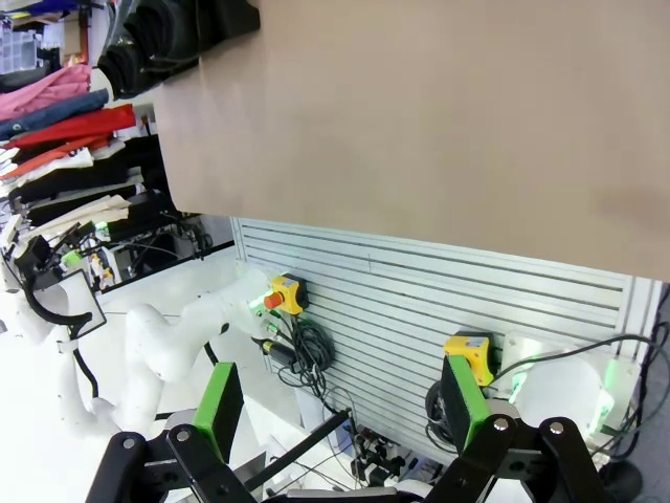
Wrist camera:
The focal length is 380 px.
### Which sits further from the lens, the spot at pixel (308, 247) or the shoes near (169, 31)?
The spot at pixel (308, 247).

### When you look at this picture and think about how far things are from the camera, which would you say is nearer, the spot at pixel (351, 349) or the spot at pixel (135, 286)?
The spot at pixel (351, 349).

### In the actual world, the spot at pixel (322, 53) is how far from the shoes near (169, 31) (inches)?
Roughly 11.5 inches.

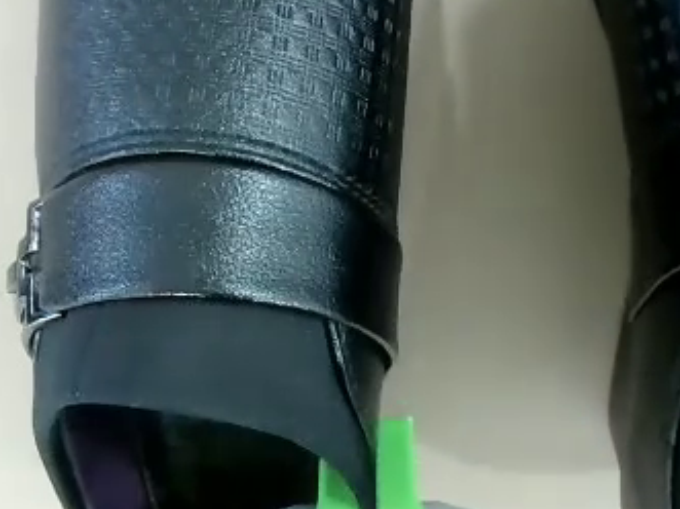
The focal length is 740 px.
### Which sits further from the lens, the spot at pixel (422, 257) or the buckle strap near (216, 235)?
The spot at pixel (422, 257).

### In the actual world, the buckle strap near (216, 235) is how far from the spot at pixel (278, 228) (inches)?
Roughly 0.4 inches.

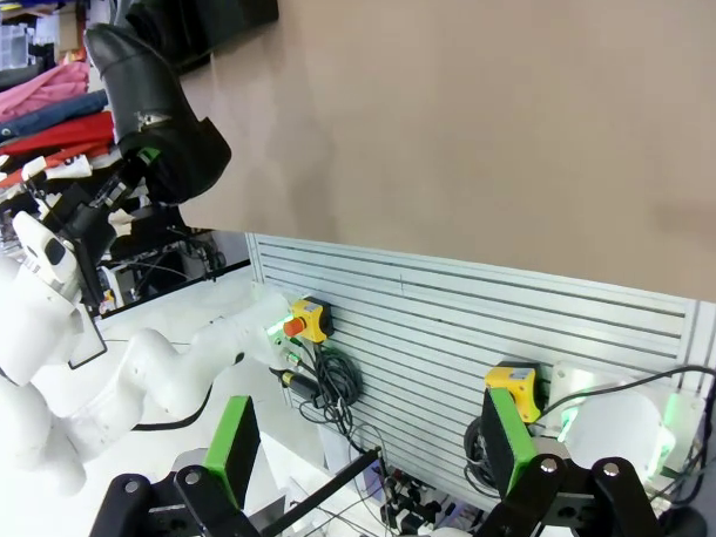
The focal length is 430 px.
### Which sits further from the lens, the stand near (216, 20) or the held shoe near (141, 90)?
The stand.

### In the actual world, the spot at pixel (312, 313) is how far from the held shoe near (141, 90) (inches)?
Roughly 23.6 inches.

